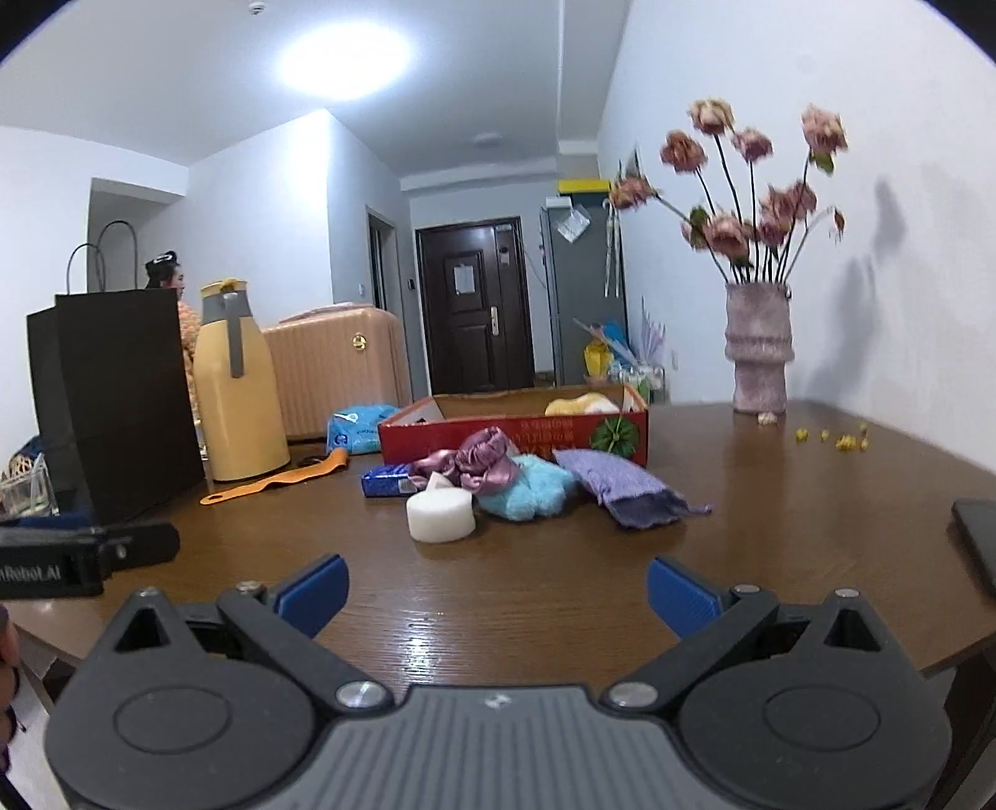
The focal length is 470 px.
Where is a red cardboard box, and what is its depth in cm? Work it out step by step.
Location: (437, 423)
Edge pixels: (380, 423), (647, 425)
Apparent span = sqrt((647 - 380)^2 + (425 - 423)^2) = 267 px
Actual span ≈ 33.2 cm
Depth = focal length * actual span / apparent span = 470 * 33.2 / 267 = 58.4 cm
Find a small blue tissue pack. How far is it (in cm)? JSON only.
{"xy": [381, 482], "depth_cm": 51.5}
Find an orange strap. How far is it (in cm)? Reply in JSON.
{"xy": [340, 457], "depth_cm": 66.7}
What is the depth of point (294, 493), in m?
0.561
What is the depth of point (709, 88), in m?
1.007
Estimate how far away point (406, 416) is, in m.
0.648
